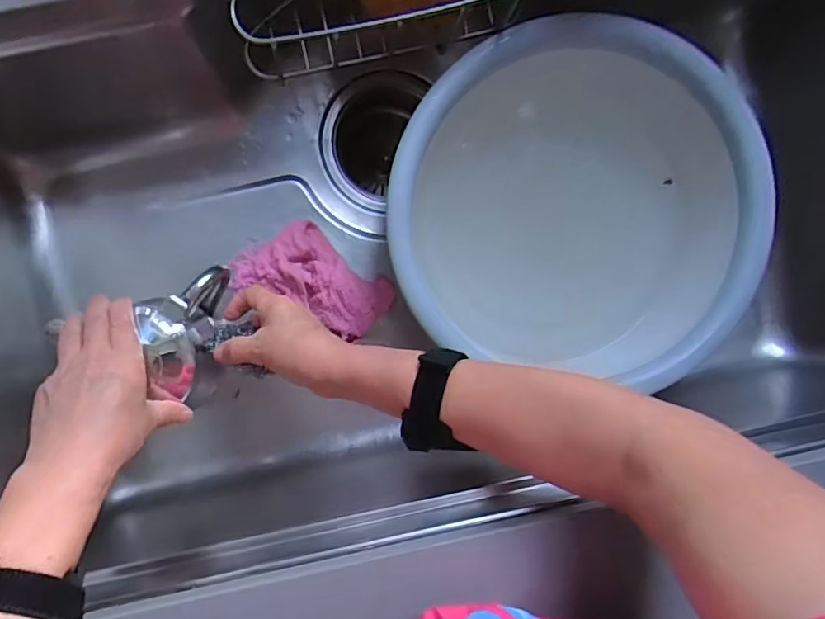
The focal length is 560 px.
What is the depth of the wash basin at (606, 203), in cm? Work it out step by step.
Edge pixels: (387, 203), (776, 203)
Actual size ~ 37.3 cm
Size in the image = 776 - 387 = 389 px
Distance = focal length * actual size / size in the image = 560 * 37.3 / 389 = 53.7 cm
